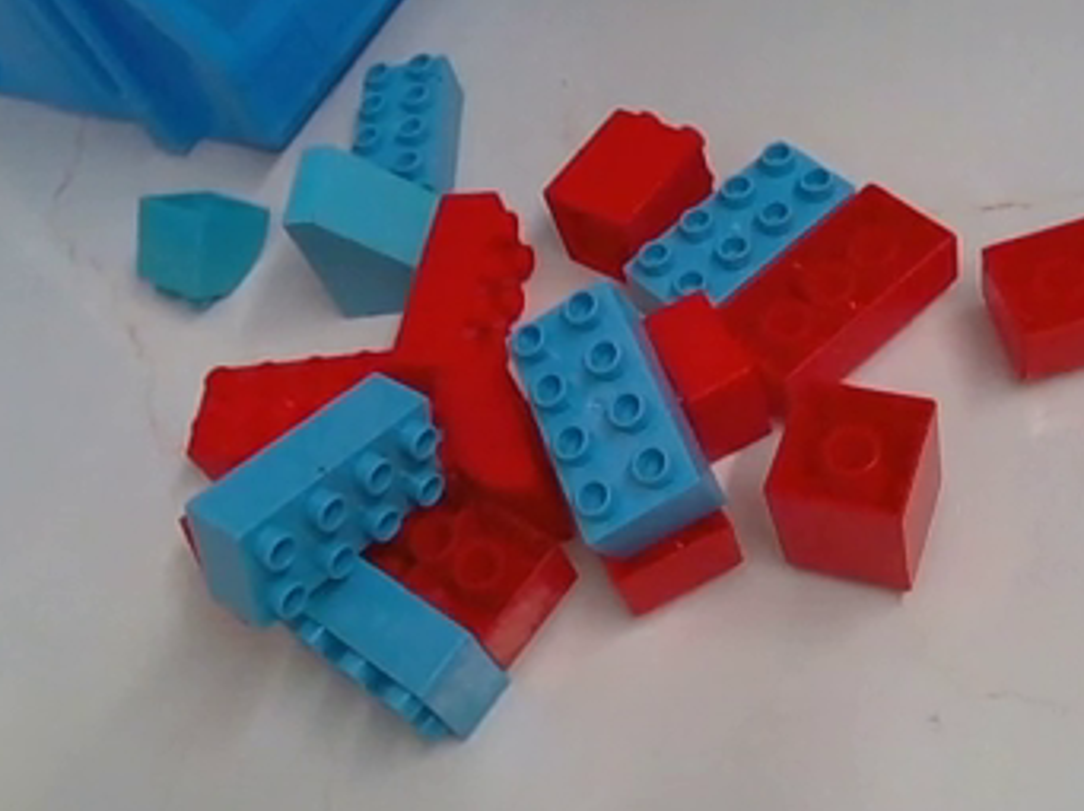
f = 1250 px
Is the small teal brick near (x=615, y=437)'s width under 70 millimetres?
Yes.
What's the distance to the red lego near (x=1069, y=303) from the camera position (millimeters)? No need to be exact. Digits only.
310
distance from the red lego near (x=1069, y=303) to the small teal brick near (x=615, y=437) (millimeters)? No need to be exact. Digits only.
118
